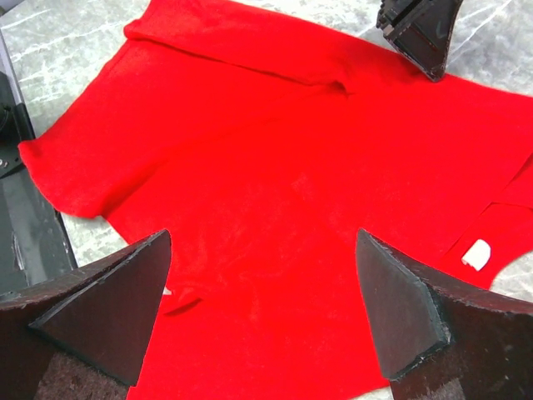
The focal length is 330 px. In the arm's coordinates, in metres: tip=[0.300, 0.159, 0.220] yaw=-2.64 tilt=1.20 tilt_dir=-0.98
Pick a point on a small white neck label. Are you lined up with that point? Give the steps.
Small white neck label: pixel (476, 257)
Where the gripper would land if it went straight down: (312, 276)
Gap right in the image ≈ 0.159 m
Gap up in the image ≈ 0.015 m
Image right, in the arm's axes = (cos(yaw), sin(yaw)) = (cos(-2.64), sin(-2.64)) = (-0.877, -0.481)
Image up, in the arm's axes = (-sin(yaw), cos(yaw)) = (0.481, -0.877)
Move = gap right · image right + gap up · image up = 0.159 · (-0.877, -0.481) + 0.015 · (0.481, -0.877) = (-0.132, -0.090) m
Goal = tip + move = (0.300, 0.159) + (-0.132, -0.090) = (0.168, 0.069) m
Distance to move = √((-0.132)² + (-0.090)²) = 0.160 m
Lined up (within 0.02 m)? 0.160 ≥ 0.02, so no
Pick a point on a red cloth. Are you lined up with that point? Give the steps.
Red cloth: pixel (258, 133)
Where the gripper would land if it went straight down: (312, 276)
Gap right in the image ≈ -0.061 m
Gap up in the image ≈ 0.170 m
Image right, in the arm's axes = (cos(yaw), sin(yaw)) = (cos(-2.64), sin(-2.64)) = (-0.877, -0.481)
Image up, in the arm's axes = (-sin(yaw), cos(yaw)) = (0.481, -0.877)
Move = gap right · image right + gap up · image up = -0.061 · (-0.877, -0.481) + 0.170 · (0.481, -0.877) = (0.135, -0.120) m
Goal = tip + move = (0.300, 0.159) + (0.135, -0.120) = (0.435, 0.039) m
Distance to move = √(0.135² + (-0.120)²) = 0.181 m
Lined up (within 0.02 m)? 0.181 ≥ 0.02, so no
